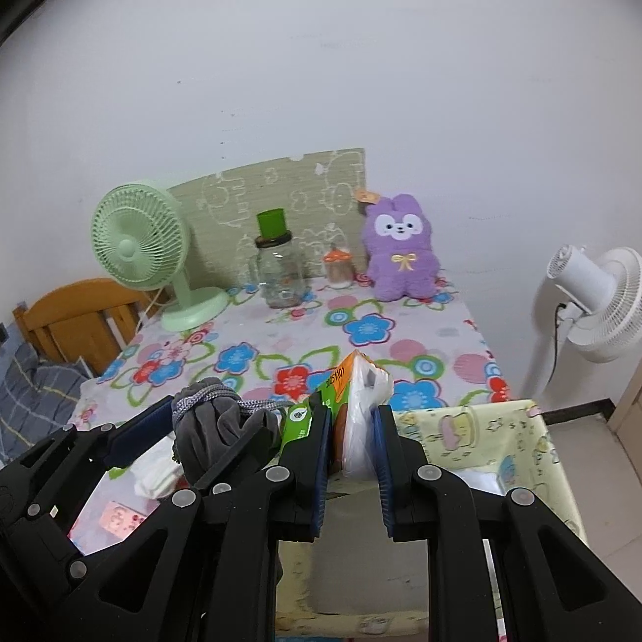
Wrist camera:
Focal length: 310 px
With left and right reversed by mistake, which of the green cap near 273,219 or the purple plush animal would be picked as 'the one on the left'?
the purple plush animal
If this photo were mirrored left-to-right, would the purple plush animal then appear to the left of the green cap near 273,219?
yes
